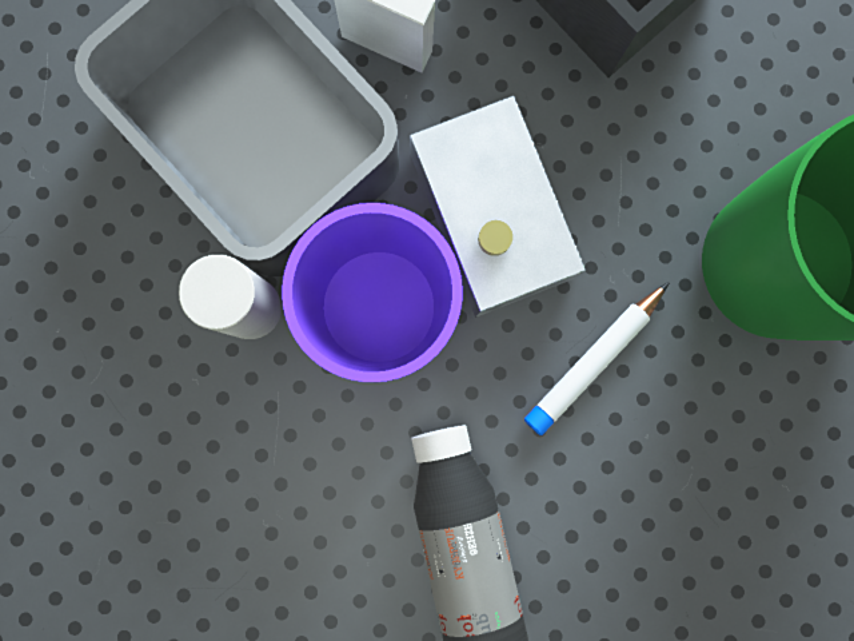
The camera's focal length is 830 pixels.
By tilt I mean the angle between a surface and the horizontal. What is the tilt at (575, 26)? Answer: about 90°
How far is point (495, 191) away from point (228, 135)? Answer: about 0.158 meters
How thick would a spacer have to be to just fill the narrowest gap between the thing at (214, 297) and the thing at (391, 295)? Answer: about 0.013 meters
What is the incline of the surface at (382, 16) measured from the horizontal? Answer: about 90°
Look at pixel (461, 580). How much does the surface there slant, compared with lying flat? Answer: about 16°
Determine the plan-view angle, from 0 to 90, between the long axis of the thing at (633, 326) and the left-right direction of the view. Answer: about 46°
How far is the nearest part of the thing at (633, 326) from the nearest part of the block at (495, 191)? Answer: about 0.033 meters
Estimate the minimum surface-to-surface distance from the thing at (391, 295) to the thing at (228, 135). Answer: about 0.005 meters
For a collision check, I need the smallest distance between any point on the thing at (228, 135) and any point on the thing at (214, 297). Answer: about 0.003 meters
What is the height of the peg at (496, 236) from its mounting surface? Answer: about 0.008 meters
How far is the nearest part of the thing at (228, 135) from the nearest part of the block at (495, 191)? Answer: about 0.007 meters
